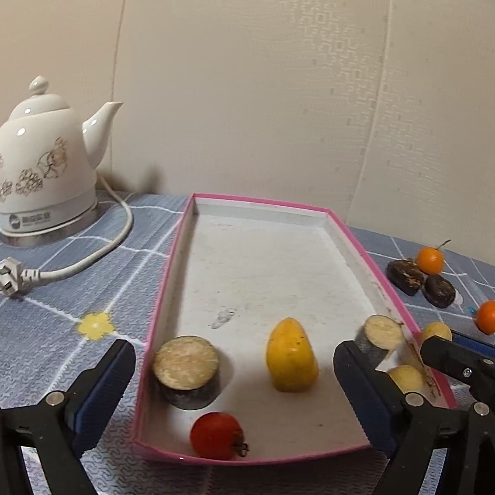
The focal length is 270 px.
Does the width of the yellow mango-like wedge at pixel column 290, row 359 exceed 5 cm? Write 1 for yes and 0 for no.

0

Out of the white kettle at pixel column 45, row 156 and the yellow mango-like wedge at pixel column 290, row 359, which is closer in?

yellow mango-like wedge

From the pink-rimmed tray at pixel column 249, row 264, how far is the white kettle at pixel column 45, row 156 (centimetres)? Just the number.

24.2

